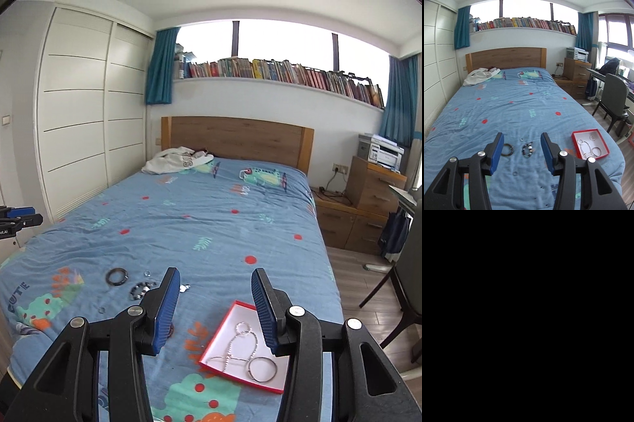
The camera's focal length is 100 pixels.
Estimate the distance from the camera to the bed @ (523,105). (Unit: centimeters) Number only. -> 84.1
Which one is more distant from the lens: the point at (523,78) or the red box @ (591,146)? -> point at (523,78)
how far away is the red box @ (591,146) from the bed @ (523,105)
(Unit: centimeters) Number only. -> 60.8
